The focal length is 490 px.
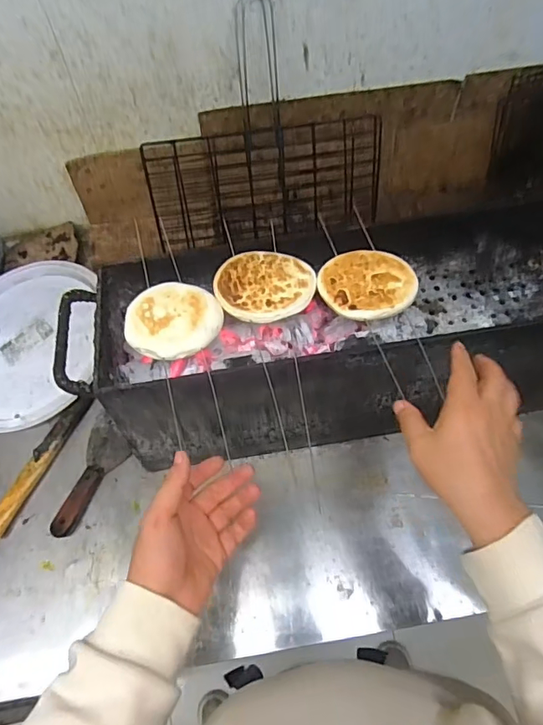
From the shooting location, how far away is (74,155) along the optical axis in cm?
85.9

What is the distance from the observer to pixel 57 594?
0.65m

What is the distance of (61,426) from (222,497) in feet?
1.27

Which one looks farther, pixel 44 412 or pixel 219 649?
pixel 44 412

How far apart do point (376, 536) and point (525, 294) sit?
39.4cm

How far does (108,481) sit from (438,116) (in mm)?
856

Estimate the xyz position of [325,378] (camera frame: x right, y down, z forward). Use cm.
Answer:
(6.4, 1.9, 58.3)

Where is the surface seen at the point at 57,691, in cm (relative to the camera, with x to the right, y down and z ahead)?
(-15.6, 24.0, 35.4)

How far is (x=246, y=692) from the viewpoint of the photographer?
0.42 m

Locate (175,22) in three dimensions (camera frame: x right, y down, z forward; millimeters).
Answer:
(-140, -493, 713)

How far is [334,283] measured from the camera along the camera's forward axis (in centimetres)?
57.8

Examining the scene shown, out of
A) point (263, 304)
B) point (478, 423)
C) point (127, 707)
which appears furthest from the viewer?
point (263, 304)

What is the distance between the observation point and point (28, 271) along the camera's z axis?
89.6 centimetres

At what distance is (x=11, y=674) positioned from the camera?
0.62 metres

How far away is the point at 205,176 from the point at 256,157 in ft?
0.34

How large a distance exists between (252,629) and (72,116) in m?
0.82

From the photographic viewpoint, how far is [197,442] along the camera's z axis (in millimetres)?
669

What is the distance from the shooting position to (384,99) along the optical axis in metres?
0.86

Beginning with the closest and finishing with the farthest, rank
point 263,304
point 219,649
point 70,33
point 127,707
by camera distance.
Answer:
1. point 127,707
2. point 263,304
3. point 219,649
4. point 70,33

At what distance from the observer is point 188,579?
0.41m

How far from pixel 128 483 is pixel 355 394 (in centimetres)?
36.6

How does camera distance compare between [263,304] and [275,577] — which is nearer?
[263,304]

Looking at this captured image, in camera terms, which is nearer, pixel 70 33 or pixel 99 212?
pixel 70 33
